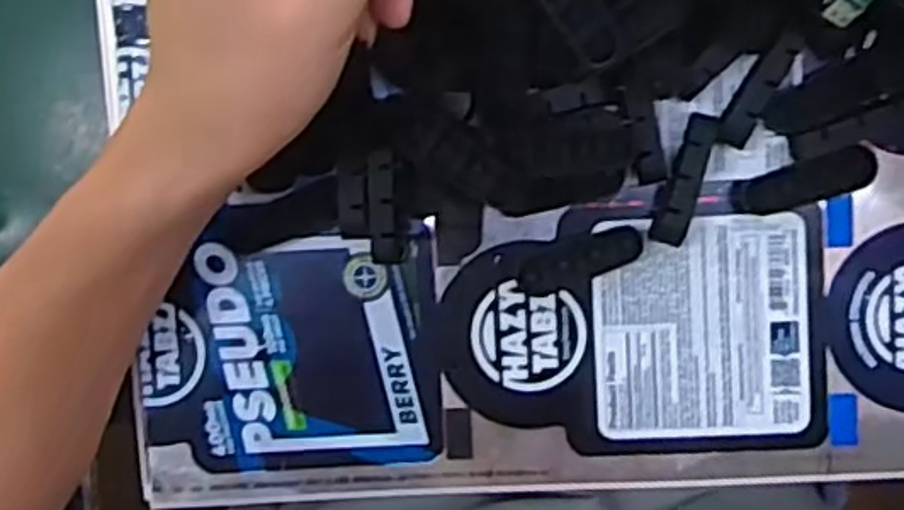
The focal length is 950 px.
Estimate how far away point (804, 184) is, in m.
0.342
